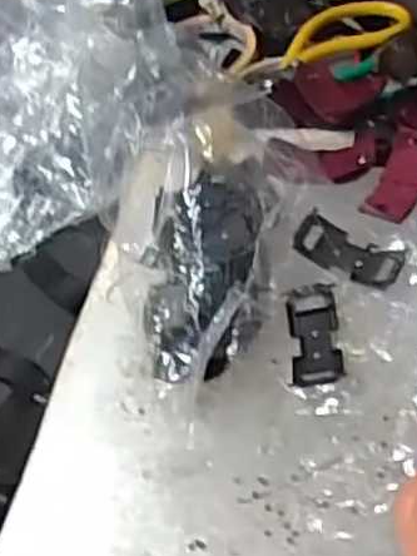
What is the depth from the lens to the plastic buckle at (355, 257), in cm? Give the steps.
Edges: (296, 229), (399, 275)
Physical size across the line of sight ≈ 5.9 cm
Size in the image = √((399 - 296)² + (275 - 229)²) = 113 px
Focal length ≈ 840 px
Depth = focal length · physical size / size in the image = 840 · 5.9 / 113 = 43.9 cm
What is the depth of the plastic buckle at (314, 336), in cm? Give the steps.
Edges: (307, 286), (320, 386)
Physical size across the line of sight ≈ 5.0 cm
Size in the image = √((320 - 307)² + (386 - 286)²) = 101 px
Depth = focal length · physical size / size in the image = 840 · 5.0 / 101 = 41.6 cm
